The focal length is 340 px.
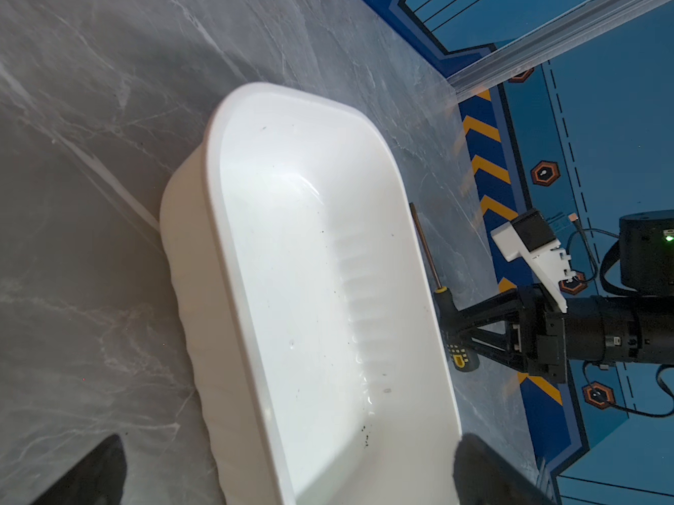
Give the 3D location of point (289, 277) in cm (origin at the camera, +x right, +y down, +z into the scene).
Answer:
(-3.4, 1.6, 22.9)

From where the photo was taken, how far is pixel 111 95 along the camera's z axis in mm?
156

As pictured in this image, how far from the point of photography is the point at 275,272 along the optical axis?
219mm

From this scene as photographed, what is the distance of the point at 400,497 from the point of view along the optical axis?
0.232 m

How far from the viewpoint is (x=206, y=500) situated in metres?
0.155

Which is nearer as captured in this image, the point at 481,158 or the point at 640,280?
the point at 640,280

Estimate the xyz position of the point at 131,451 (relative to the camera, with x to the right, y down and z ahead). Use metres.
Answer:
(-0.088, 0.080, 0.133)

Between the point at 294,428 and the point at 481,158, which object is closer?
the point at 294,428

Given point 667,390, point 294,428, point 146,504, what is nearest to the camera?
point 146,504

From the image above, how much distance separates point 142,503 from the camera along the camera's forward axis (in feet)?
0.436

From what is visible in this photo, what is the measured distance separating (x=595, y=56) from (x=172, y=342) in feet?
2.748

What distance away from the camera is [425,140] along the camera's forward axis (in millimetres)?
520

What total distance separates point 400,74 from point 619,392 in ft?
2.119

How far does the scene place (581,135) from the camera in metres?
0.698

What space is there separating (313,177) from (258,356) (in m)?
0.160

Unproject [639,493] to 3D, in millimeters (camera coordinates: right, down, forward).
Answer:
(522, 397, 659)

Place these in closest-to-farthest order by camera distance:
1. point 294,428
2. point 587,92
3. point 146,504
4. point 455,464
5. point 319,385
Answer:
point 455,464
point 146,504
point 294,428
point 319,385
point 587,92

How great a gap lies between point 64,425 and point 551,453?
851 mm

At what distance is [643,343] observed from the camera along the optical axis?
330 mm

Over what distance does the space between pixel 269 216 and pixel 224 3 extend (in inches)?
5.73

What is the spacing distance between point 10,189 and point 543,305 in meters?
0.410

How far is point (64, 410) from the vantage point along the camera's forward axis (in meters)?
0.117

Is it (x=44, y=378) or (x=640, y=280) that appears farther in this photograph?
(x=640, y=280)
